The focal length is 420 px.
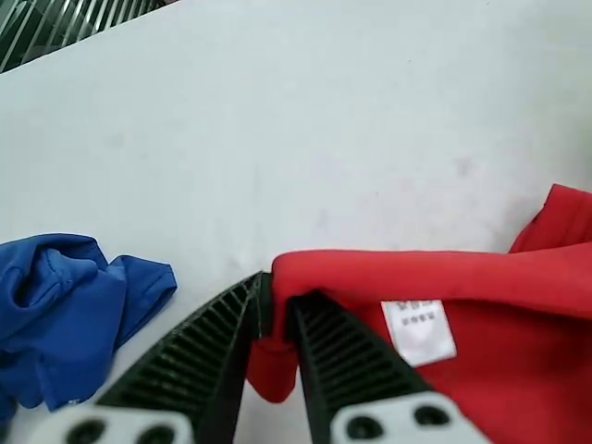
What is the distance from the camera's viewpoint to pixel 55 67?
0.418m

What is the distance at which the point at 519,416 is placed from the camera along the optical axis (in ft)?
0.479

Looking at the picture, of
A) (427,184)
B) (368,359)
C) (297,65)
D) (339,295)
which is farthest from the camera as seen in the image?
(297,65)

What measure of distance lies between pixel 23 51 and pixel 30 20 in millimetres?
72

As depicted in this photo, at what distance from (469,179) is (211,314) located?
15.4 centimetres

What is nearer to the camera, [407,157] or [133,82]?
[407,157]

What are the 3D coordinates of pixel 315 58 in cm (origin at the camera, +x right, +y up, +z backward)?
(1.4, 11.4, -29.3)

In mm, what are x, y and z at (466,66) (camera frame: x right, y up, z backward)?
(100, 91, -245)

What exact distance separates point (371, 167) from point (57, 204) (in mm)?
234

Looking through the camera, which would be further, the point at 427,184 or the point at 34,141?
the point at 34,141

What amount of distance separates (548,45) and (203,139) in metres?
0.217

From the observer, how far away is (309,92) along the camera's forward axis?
0.279 meters

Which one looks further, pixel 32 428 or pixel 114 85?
pixel 114 85

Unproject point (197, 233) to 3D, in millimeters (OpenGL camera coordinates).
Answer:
(-60, -7, -253)

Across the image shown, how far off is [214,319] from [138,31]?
37.4cm

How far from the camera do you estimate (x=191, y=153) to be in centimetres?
28.9

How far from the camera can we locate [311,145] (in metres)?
0.256

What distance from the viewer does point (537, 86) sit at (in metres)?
0.223

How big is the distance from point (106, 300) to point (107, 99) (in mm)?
211

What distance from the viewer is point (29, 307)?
18.3 cm

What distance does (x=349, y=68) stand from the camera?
27.7 cm

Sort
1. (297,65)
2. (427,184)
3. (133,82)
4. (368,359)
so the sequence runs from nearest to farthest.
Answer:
(368,359) → (427,184) → (297,65) → (133,82)

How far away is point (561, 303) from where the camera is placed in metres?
0.129
